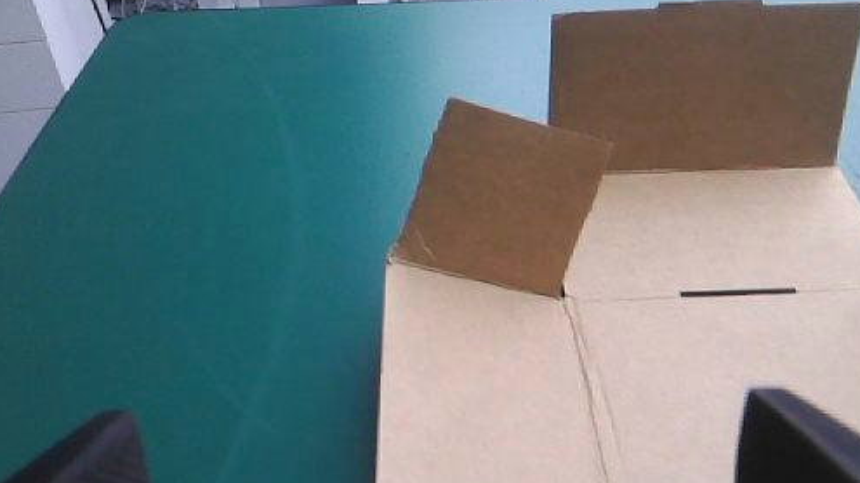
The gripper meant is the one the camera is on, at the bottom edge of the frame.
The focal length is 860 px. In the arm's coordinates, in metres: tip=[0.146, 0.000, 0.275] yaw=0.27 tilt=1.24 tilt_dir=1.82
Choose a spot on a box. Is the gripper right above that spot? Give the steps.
Box: pixel (621, 266)
Spot straight below the gripper: below the image
Offset right in the image ≈ 0.116 m
Offset up in the image ≈ 0.280 m
Image right, in the arm's axes = (cos(yaw), sin(yaw)) = (cos(0.27), sin(0.27)) = (0.964, 0.267)
Image up, in the arm's axes = (-sin(yaw), cos(yaw)) = (-0.267, 0.964)
Move = offset right * image right + offset up * image up = 0.116 * (0.964, 0.267) + 0.280 * (-0.267, 0.964) = (0.037, 0.301) m
New position = tip + move = (0.146, 0.000) + (0.037, 0.301) = (0.183, 0.301) m
Length of the move = sqrt(0.037^2 + 0.301^2) = 0.303 m
Lined up (within 0.02 m)? 0.303 >= 0.02, so no
